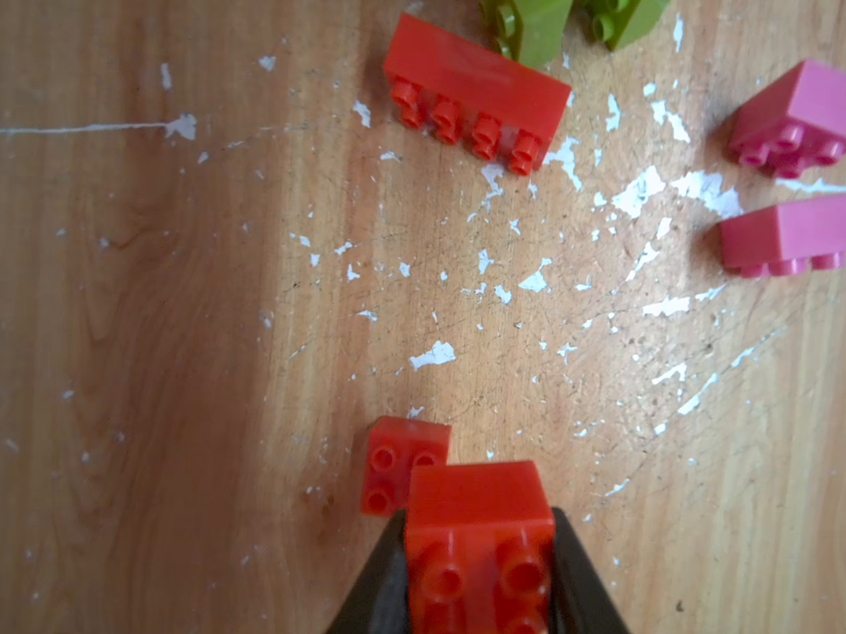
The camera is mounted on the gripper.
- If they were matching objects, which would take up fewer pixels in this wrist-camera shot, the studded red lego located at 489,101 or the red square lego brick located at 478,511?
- the studded red lego
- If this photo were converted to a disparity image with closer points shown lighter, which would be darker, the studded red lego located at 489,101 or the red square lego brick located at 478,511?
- the studded red lego
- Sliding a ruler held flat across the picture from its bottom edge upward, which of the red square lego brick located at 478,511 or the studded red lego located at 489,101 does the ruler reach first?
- the red square lego brick
